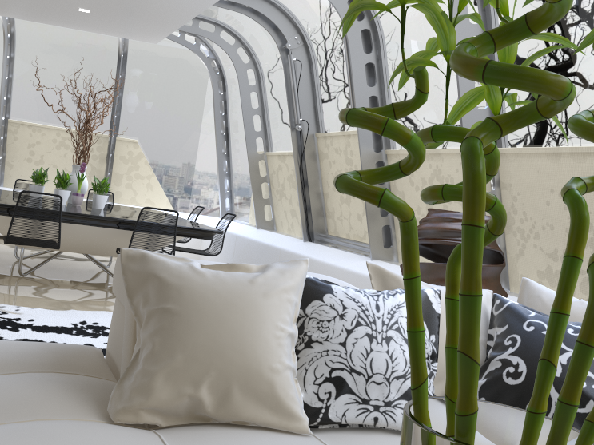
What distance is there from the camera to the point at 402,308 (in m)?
2.33

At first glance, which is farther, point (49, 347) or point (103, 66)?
point (103, 66)

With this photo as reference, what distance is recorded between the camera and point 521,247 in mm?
4923

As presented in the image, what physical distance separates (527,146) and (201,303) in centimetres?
337

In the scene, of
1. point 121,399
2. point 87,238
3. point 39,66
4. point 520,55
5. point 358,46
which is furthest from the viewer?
point 39,66

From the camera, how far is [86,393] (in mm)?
2118

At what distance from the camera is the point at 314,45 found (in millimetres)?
7495

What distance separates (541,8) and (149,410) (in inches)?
64.3

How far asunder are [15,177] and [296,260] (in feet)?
30.5

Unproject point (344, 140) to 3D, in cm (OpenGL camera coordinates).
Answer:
(48, 83, -710)

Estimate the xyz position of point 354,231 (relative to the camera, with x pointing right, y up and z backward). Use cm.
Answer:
(59, -9, -726)

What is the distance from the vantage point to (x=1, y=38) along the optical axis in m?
9.98

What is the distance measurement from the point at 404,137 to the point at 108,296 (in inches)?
249

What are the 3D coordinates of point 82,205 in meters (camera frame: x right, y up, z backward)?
(-2.37, 0.19, -7.86)

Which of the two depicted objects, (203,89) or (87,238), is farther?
(203,89)

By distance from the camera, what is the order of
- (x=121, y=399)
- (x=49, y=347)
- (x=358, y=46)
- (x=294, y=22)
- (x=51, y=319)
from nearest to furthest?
(x=121, y=399)
(x=49, y=347)
(x=51, y=319)
(x=358, y=46)
(x=294, y=22)

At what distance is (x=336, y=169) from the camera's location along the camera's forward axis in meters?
7.40

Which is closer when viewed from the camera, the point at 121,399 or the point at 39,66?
the point at 121,399

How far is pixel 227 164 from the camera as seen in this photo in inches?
429

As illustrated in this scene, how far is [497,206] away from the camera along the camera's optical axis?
2.63ft

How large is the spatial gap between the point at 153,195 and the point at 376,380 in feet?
30.0

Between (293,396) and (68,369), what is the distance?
0.83 m

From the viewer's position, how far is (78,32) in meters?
9.93
